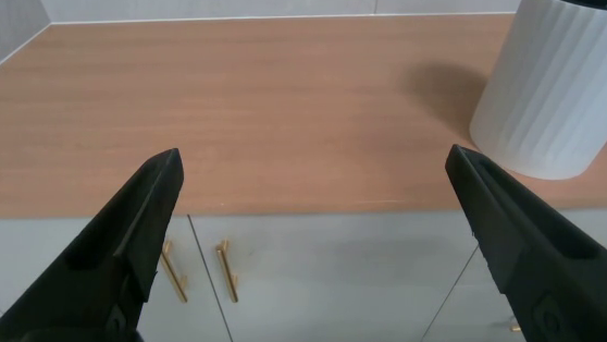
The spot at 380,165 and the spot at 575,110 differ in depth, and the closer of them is the spot at 575,110.
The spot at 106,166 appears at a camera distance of 45.9 cm.
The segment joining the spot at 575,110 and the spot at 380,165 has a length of 20.7 cm.
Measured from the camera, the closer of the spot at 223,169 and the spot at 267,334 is the spot at 223,169.
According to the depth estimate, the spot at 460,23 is 80.9 cm from the camera.
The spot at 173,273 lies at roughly 48.3 cm from the camera.
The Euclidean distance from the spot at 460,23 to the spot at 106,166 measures 77.8 cm.
